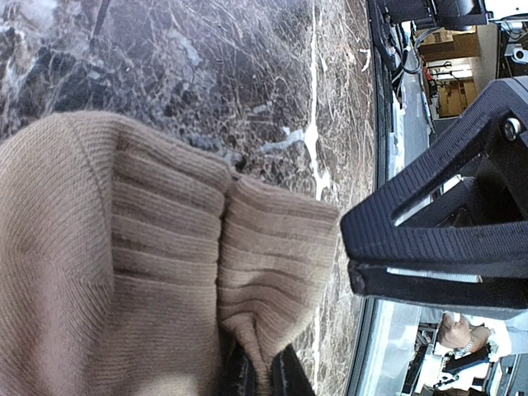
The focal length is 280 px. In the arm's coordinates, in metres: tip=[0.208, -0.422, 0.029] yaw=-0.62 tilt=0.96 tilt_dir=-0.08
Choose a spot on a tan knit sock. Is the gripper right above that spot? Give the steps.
Tan knit sock: pixel (277, 247)
Where the gripper would land: (236, 338)
Gap right in the picture ≈ -0.005 m, ignoring height (the point only appears right of the landing spot because of the viewpoint)
Gap up in the picture ≈ 0.040 m
Picture right, in the arm's axes = (cos(yaw), sin(yaw)) = (cos(-0.62), sin(-0.62)) = (0.814, -0.581)
Picture up, in the arm's axes = (-sin(yaw), cos(yaw)) = (0.581, 0.814)
Move = gap right × picture right + gap up × picture up = -0.005 × (0.814, -0.581) + 0.040 × (0.581, 0.814) = (0.019, 0.035) m
Target = tip + move = (0.208, -0.422) + (0.019, 0.035) = (0.227, -0.387) m
Distance to move = √(0.019² + 0.035²) = 0.040 m
Lined up (within 0.02 m)? 0.040 ≥ 0.02, so no
